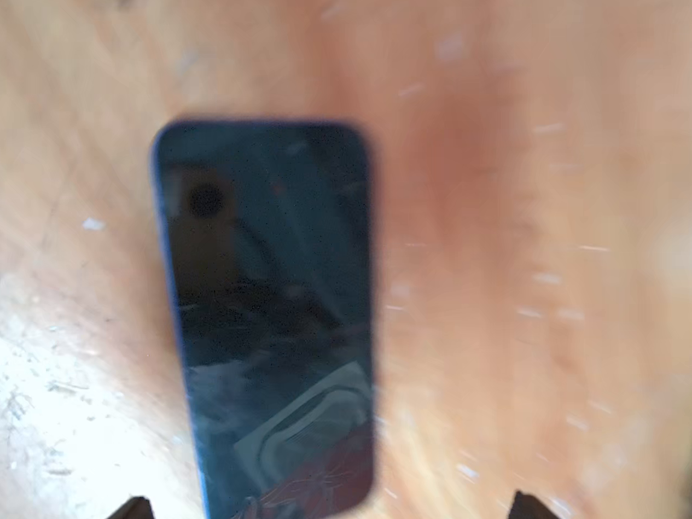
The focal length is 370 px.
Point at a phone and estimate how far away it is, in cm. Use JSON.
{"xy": [265, 188], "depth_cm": 12.7}
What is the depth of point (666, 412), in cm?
24.3
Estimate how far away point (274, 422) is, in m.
0.146
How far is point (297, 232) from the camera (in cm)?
13.3
